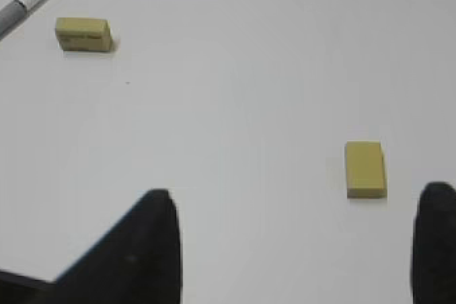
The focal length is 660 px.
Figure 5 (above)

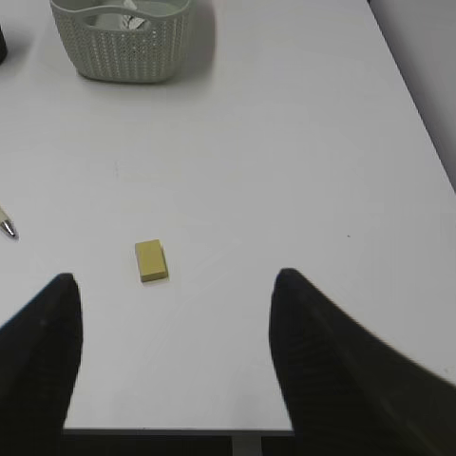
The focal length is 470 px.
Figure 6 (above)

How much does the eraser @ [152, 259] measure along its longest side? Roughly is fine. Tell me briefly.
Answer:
34 mm end to end.
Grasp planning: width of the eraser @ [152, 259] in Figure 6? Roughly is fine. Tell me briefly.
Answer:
That'd be about 23 mm.
